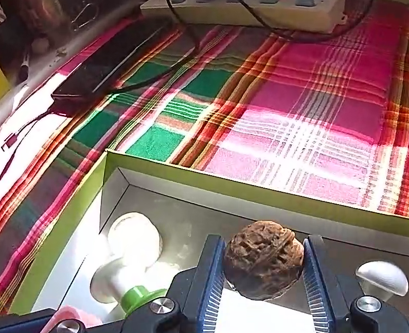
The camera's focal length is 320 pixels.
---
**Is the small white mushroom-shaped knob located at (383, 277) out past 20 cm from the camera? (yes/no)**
No.

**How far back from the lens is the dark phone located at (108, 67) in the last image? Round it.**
Maybe 31 cm.

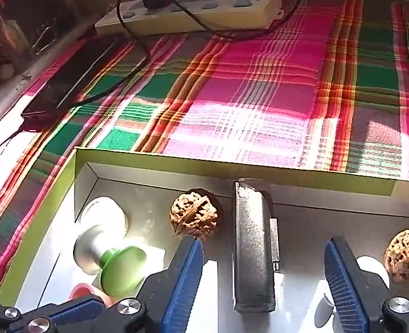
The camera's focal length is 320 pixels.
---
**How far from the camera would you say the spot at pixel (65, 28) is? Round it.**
I'd estimate 51 cm.

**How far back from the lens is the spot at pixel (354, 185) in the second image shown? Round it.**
14 cm.

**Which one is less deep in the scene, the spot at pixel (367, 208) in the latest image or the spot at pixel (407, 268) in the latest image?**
It looks like the spot at pixel (407, 268) in the latest image is nearer.

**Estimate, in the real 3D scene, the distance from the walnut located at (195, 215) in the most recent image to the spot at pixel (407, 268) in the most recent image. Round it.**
Close to 11 cm.

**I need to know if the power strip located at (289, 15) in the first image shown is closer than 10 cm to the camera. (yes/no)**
No.

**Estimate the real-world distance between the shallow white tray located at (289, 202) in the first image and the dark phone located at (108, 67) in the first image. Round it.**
~25 cm

